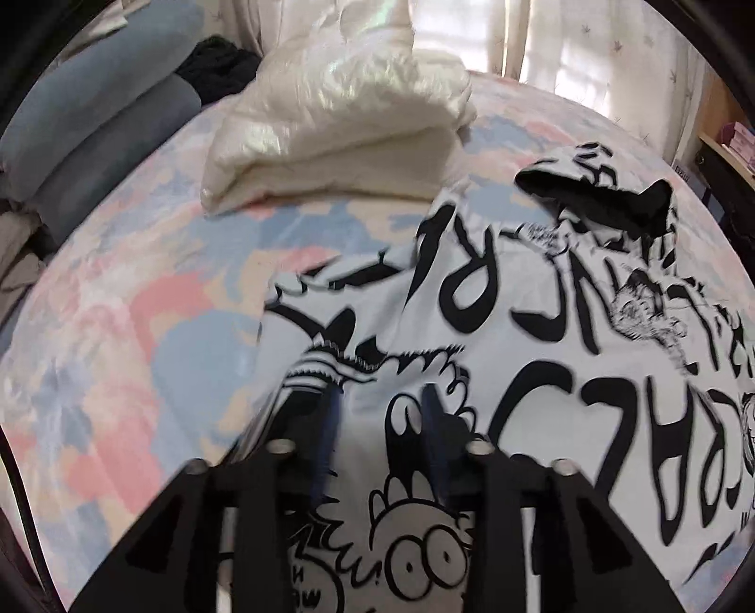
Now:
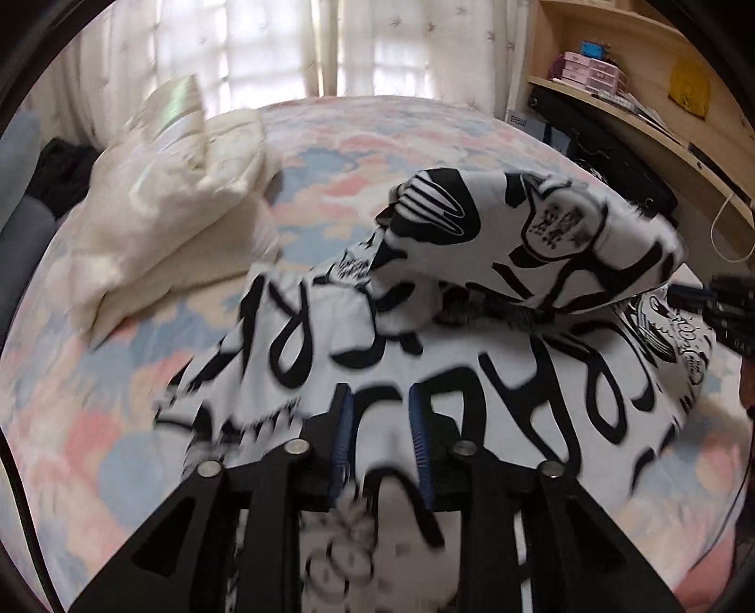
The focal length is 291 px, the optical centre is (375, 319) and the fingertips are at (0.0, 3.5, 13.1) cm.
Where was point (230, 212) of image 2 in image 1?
[432, 130]
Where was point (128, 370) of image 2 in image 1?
[249, 246]
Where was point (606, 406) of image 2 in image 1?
[711, 483]
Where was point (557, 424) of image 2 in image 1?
[678, 480]
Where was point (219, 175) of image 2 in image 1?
[436, 87]
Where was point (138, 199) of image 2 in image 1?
[332, 78]
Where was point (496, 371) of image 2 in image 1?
[654, 401]
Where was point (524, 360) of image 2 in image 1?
[675, 402]
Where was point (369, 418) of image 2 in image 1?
[531, 398]
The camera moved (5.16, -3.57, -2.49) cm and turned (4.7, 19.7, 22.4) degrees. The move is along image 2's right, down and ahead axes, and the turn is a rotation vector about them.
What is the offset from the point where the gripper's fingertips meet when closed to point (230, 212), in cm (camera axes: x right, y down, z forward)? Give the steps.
Same point in image 1: (432, 130)
Lens distortion: too large to triangulate
Depth by eye ≈ 24.4 cm
Right of the camera ≈ -14.0 cm
Down from the camera ≈ -10.4 cm
From the fingertips = (right, down, depth) - fingertips = (-14.0, -10.4, 24.4) - (0.0, 3.5, 13.1) = (-14.0, -13.9, 11.3) cm
Between the fingers? no
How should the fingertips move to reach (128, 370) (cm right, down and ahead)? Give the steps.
Same point in image 1: (249, 246)
Lens distortion: too large to triangulate
Depth by eye ≈ 20.4 cm
Right of the camera ≈ -24.1 cm
Down from the camera ≈ 5.0 cm
From the fingertips = (right, down, depth) - fingertips = (-24.1, 5.0, 20.4) - (0.0, 3.5, 13.1) = (-24.1, 1.5, 7.3) cm
Between the fingers? no
